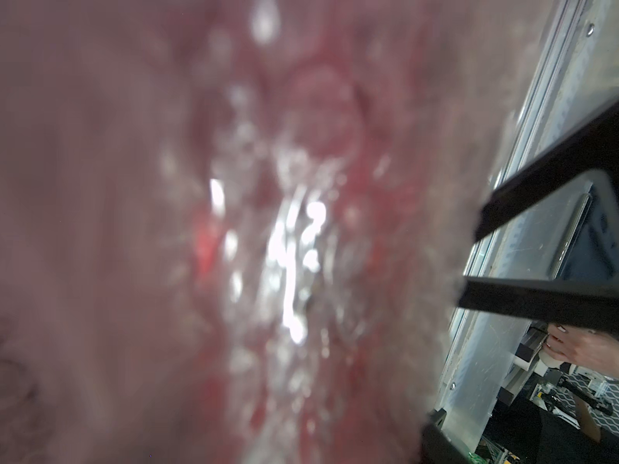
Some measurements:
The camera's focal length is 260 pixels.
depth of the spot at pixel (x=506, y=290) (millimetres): 100
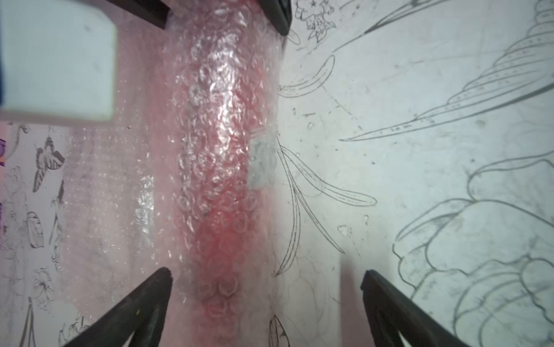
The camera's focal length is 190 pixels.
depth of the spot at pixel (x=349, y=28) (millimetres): 122
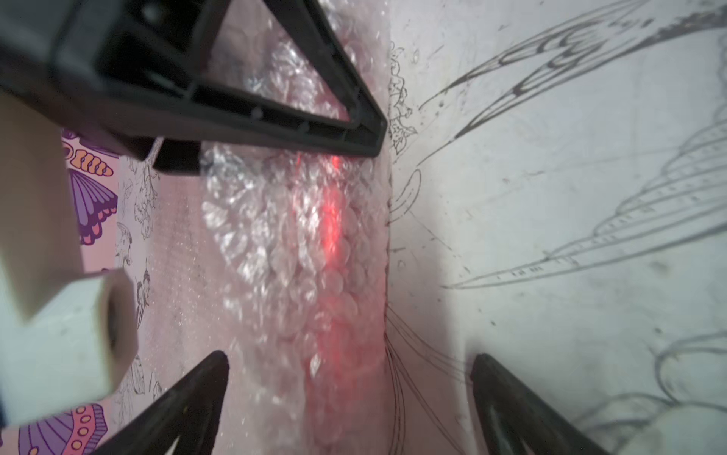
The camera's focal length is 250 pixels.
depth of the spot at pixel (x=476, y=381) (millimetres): 89
